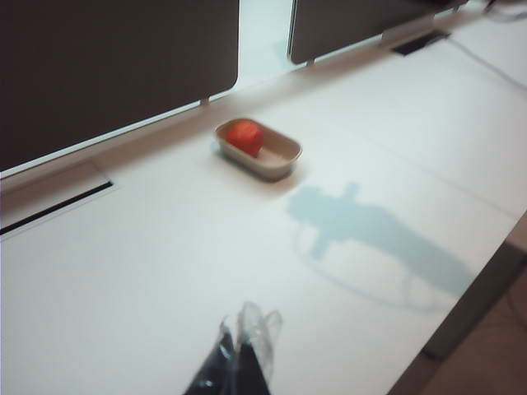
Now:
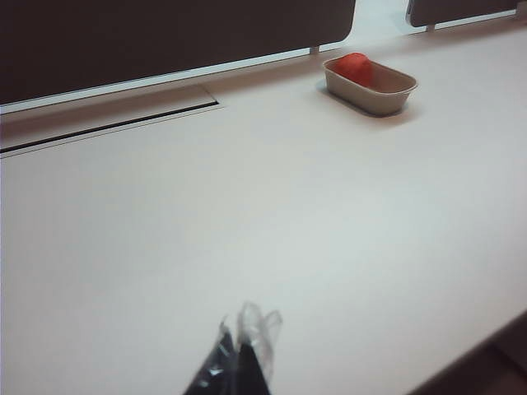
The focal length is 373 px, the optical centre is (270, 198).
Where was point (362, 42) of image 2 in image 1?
[250, 85]
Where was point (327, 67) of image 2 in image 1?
[218, 134]
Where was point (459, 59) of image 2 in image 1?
[336, 100]
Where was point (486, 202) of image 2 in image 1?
[365, 271]
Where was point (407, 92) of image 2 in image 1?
[294, 159]
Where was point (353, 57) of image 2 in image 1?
[242, 124]
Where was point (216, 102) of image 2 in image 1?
[110, 183]
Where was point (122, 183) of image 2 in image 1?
[21, 314]
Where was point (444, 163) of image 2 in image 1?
[330, 231]
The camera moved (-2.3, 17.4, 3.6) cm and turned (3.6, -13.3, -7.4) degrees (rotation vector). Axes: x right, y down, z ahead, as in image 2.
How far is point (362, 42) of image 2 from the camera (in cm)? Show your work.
Match in image 1: (250, 85)
Lens distortion: small
Without the rotation = (250, 85) rotated by (-3.6, 13.3, 7.4) degrees = (350, 112)
Disparity in y = 112 - 42 = 70 px
Pixels from centre = 112 - 198 = -86 px
Depth = (focal length · move down - pixels from centre · move ahead) / disparity = (373 · 17.4 - (-86) · 3.6) / 70 = (6490.2 - (-309.6)) / 70 = 6799.8 / 70 = 97.1 cm
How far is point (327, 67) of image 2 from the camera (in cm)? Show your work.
Match in image 1: (218, 134)
Lens distortion: small
Without the rotation = (218, 134) rotated by (-3.6, 13.3, 7.4) degrees = (312, 158)
Disparity in y = 158 - 67 = 91 px
Pixels from centre = 158 - 198 = -40 px
Depth = (focal length · move down - pixels from centre · move ahead) / disparity = (373 · 17.4 - (-40) · 3.6) / 91 = (6490.2 - (-144)) / 91 = 6634.2 / 91 = 72.9 cm
